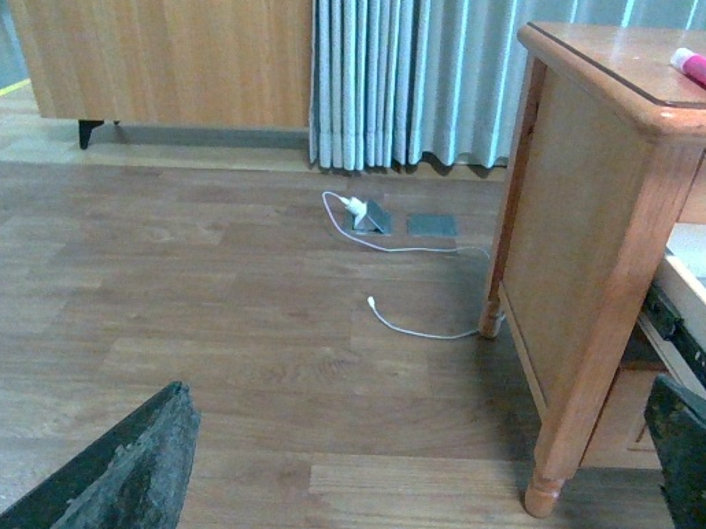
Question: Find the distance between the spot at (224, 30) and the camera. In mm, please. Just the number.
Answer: 1509

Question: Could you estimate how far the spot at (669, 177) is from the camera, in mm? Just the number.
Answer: 407

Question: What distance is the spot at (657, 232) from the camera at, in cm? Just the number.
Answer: 43.2

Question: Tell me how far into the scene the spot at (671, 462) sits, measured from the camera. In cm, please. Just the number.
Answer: 8.9

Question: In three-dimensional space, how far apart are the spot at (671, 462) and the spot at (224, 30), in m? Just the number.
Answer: 1.618

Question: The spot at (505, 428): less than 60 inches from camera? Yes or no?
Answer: yes

